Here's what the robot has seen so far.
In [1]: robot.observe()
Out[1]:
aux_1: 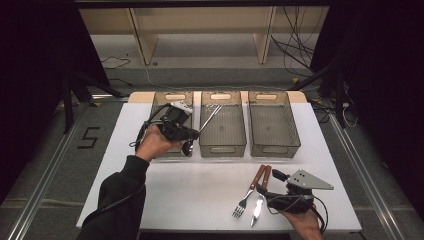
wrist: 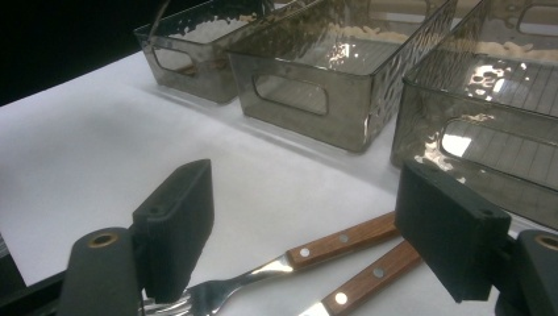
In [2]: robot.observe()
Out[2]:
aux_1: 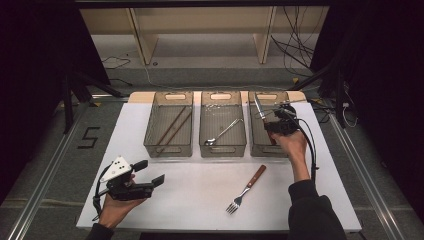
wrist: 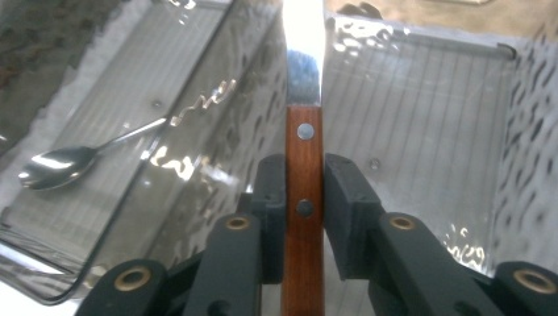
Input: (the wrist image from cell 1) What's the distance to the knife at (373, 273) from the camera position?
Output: About 16.6 cm from the camera.
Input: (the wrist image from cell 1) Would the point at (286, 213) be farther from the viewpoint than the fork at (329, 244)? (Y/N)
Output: Y
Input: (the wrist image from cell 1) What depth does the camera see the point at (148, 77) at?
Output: 44.4 cm from the camera.
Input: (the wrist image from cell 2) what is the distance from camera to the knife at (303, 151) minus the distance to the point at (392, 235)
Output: It's 2.5 cm farther away.
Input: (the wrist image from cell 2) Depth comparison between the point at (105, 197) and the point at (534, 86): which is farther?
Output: Looks like the point at (105, 197).
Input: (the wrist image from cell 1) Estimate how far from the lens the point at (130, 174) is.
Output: Its depth is about 27.6 cm.
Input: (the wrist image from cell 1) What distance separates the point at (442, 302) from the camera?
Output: Approximately 16.0 cm.
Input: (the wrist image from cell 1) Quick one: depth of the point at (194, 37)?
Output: About 45.3 cm.
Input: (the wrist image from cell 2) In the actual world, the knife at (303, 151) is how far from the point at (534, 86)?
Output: 17.6 cm or so.
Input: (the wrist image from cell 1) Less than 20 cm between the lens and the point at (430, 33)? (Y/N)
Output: N
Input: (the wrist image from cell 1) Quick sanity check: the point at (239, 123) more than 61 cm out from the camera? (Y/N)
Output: N
